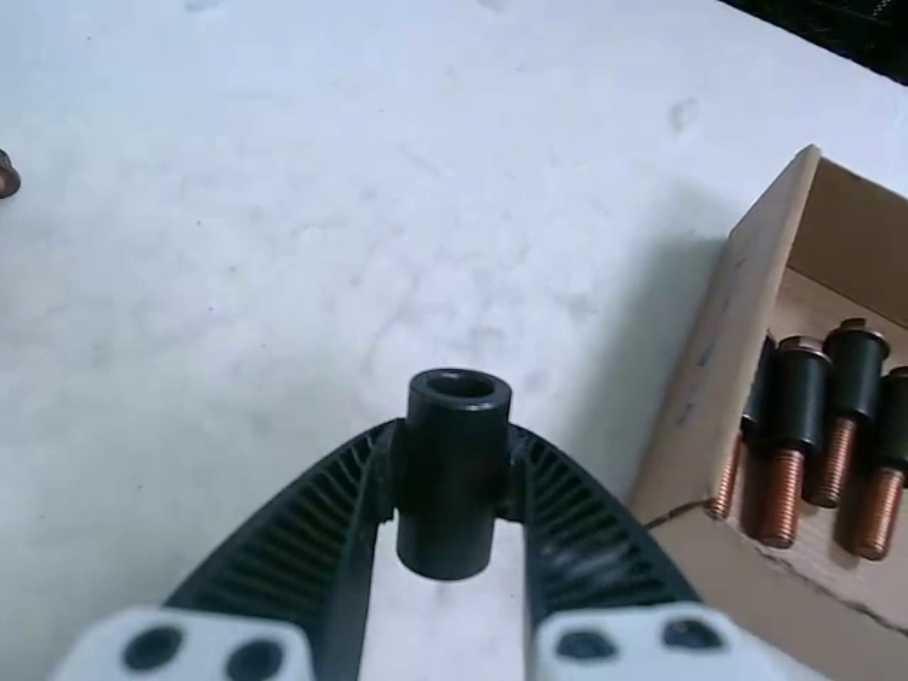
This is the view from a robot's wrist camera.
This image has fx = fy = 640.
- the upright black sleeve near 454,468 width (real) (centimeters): 2
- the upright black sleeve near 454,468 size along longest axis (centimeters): 4
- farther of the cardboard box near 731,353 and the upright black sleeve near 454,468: cardboard box
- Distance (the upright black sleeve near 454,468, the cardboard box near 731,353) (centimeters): 10
